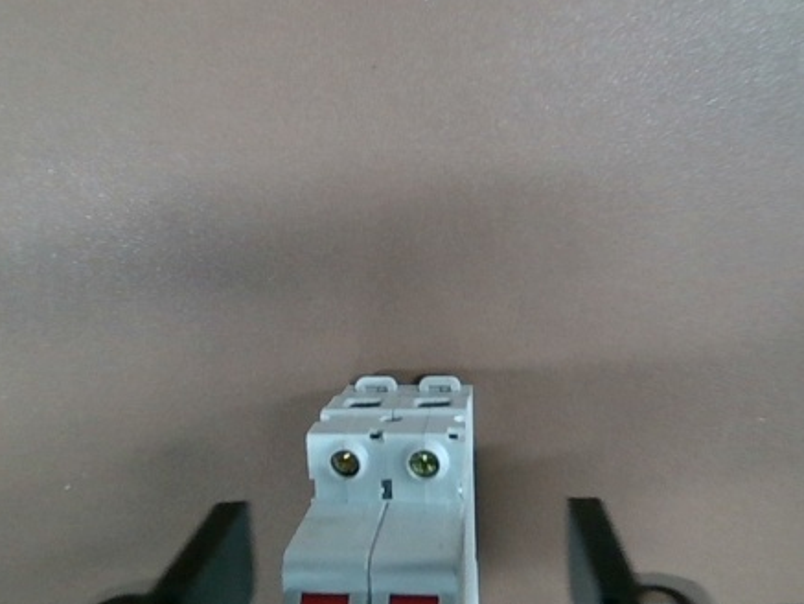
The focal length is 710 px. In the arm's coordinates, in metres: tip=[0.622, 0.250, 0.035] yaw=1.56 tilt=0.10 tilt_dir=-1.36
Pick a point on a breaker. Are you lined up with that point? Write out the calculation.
Breaker: pixel (389, 529)
Going straight down, the gripper lands at: (408, 525)
Error right in the image ≈ -0.002 m
Error up in the image ≈ 0.005 m
Image right, in the arm's axes = (cos(yaw), sin(yaw)) = (cos(1.56), sin(1.56)) = (0.011, 1.000)
Image up, in the arm's axes = (-sin(yaw), cos(yaw)) = (-1.000, 0.011)
Move = error right × image right + error up × image up = -0.002 × (0.011, 1.000) + 0.005 × (-1.000, 0.011) = (-0.005, -0.002) m
Target = tip + move = (0.622, 0.250) + (-0.005, -0.002) = (0.617, 0.248) m
Length of the move = √((-0.005)² + (-0.002)²) = 0.005 m
Lined up (within 0.02 m)? 0.005 < 0.02, so yes
